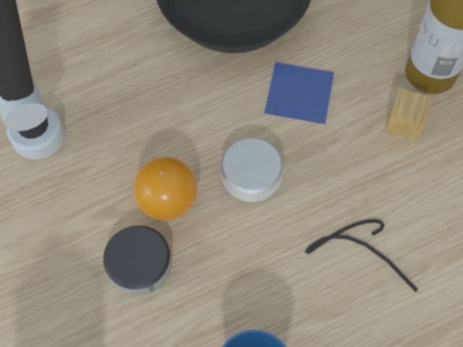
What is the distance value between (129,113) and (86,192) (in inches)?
5.35

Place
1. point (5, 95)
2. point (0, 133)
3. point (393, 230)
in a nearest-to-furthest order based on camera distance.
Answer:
point (5, 95) → point (393, 230) → point (0, 133)

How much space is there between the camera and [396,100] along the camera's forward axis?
3.176 feet

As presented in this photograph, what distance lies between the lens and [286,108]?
1015 mm

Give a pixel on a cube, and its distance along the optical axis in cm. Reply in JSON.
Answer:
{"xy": [409, 114], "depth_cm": 95.8}

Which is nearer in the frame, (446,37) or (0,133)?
(446,37)

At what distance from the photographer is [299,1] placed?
1.080 metres

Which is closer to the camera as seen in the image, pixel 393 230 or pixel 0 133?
pixel 393 230

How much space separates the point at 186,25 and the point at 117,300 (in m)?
0.436

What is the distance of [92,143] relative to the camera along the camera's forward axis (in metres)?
0.996

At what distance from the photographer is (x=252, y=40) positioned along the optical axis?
1.066m

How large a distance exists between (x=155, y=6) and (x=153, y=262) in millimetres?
433

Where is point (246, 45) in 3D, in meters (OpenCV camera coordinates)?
(0.022, -0.192, 1.062)

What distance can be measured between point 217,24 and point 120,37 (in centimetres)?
15.0

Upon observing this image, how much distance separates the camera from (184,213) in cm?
91.7

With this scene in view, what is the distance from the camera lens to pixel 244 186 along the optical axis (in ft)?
3.039

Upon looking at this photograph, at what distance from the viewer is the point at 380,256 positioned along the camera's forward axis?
0.914 meters

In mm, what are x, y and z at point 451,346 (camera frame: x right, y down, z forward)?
(271, 213, 867)
